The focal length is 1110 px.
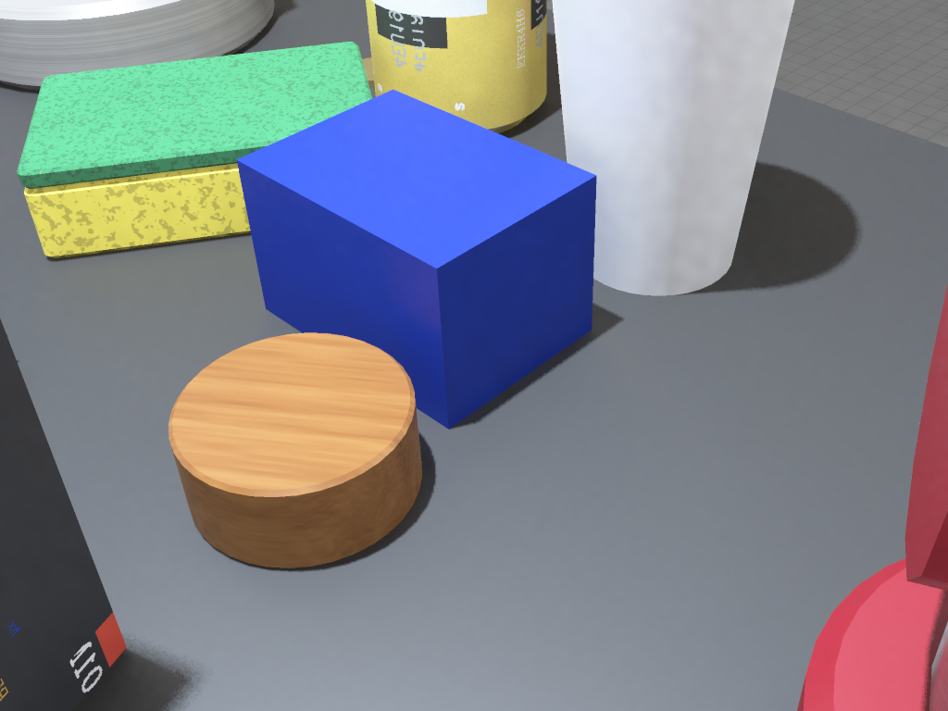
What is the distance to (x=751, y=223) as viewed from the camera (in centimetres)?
34.5

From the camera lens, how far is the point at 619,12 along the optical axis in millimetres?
262

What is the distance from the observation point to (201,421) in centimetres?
24.6

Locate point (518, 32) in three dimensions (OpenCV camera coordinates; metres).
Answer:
(0.015, -0.109, 0.373)

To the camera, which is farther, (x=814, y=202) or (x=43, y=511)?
(x=814, y=202)

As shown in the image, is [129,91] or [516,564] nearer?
[516,564]

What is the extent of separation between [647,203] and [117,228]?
0.163 metres

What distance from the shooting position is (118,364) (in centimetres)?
30.3

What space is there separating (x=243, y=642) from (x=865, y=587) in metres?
0.122

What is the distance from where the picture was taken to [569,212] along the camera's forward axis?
0.274 m

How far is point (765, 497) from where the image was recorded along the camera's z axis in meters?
0.254

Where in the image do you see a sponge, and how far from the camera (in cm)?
(169, 143), 33.5 cm

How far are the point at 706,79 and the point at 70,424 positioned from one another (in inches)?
7.16

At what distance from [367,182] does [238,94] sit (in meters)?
0.105

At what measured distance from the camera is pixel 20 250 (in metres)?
0.350

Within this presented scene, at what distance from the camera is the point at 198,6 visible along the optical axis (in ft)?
1.431

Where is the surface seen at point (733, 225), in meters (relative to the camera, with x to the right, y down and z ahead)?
(0.073, -0.037, 0.311)

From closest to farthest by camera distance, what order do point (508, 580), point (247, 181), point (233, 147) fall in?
1. point (508, 580)
2. point (247, 181)
3. point (233, 147)
